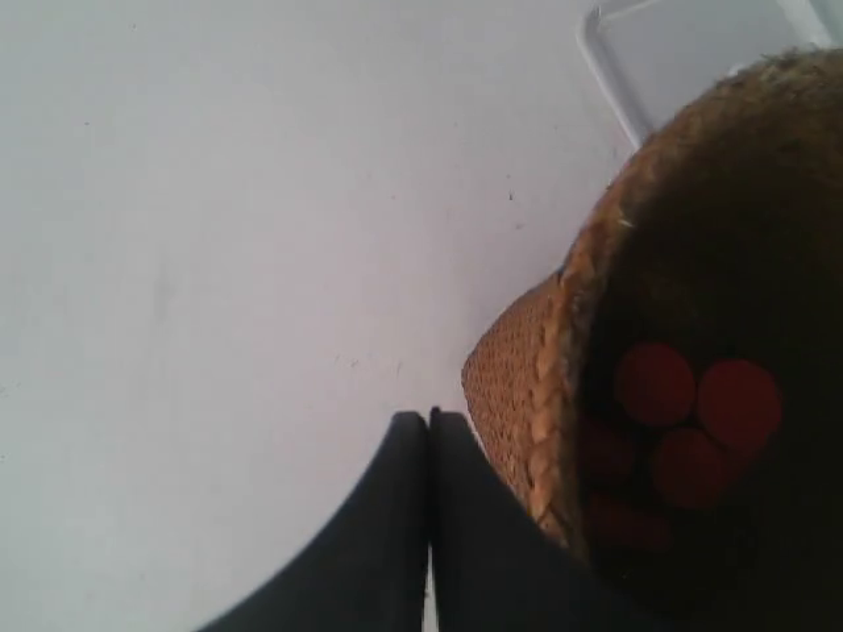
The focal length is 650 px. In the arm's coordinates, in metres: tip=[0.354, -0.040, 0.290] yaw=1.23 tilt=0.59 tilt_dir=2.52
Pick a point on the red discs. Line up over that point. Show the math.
Red discs: pixel (693, 469)
Where the gripper would land: (337, 431)
Error right in the image ≈ 0.197 m
Error up in the image ≈ -0.020 m
Image right, in the arm's axes = (cos(yaw), sin(yaw)) = (cos(1.23), sin(1.23)) = (0.334, 0.942)
Image up, in the arm's axes = (-sin(yaw), cos(yaw)) = (-0.942, 0.334)
Move = error right * image right + error up * image up = 0.197 * (0.334, 0.942) + (-0.020) * (-0.942, 0.334) = (0.085, 0.179) m
Target = tip + move = (0.354, -0.040) + (0.085, 0.179) = (0.439, 0.139) m
Distance to move = sqrt(0.085^2 + 0.179^2) = 0.198 m
Lined up already (within 0.02 m)? 0.198 >= 0.02, so no
